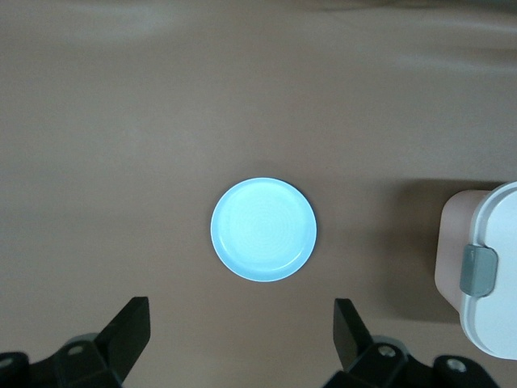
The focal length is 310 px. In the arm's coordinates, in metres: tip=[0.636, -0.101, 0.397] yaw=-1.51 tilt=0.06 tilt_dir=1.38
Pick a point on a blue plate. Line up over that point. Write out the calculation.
Blue plate: pixel (263, 229)
Spot straight below the gripper: (269, 216)
Offset right in the picture ≈ -0.010 m
Offset up in the picture ≈ -0.023 m
Picture right, in the arm's axes = (cos(yaw), sin(yaw)) = (cos(-1.51), sin(-1.51)) = (0.061, -0.998)
Picture up, in the arm's axes = (-sin(yaw), cos(yaw)) = (0.998, 0.061)
Move = offset right · picture right + offset up · picture up = -0.010 · (0.061, -0.998) + (-0.023) · (0.998, 0.061) = (-0.024, 0.009) m
Goal = tip + move = (0.636, -0.101) + (-0.024, 0.009) = (0.612, -0.092) m
Distance to move = √((-0.024)² + 0.009²) = 0.026 m
Lined up before moving (within 0.02 m)? 0.026 ≥ 0.02, so no
